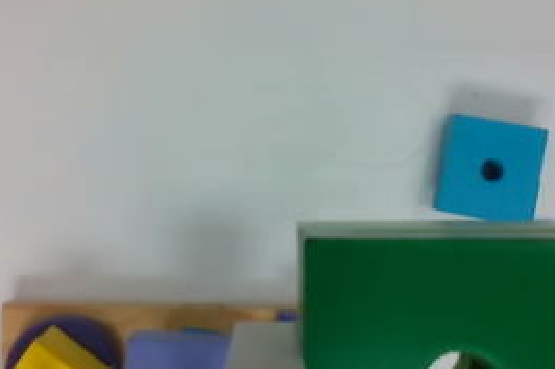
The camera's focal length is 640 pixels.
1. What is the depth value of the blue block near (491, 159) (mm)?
461 mm
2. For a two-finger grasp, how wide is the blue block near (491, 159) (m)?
0.070 m
